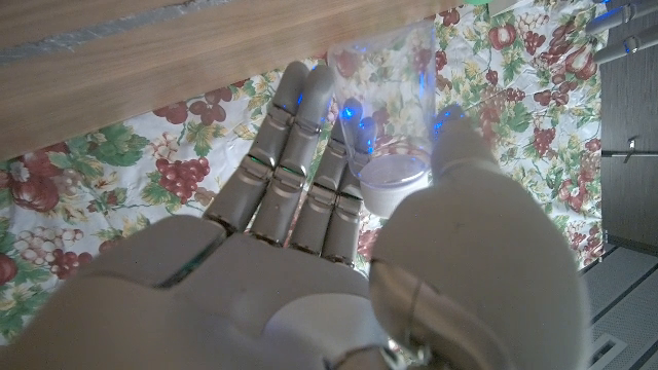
ok so pixel [153, 177] and pixel [477, 43], which one is further away from the camera in this shot
Answer:
pixel [477, 43]
ok so pixel [182, 140] and pixel [117, 60], which one is further away from the camera in this shot
Answer:
pixel [182, 140]
ok so pixel [196, 110] and pixel [598, 232], which one is further away from the camera in this shot
Answer:
pixel [598, 232]
How far away from the viewer does pixel [138, 204] sit?
Answer:
16.8 in
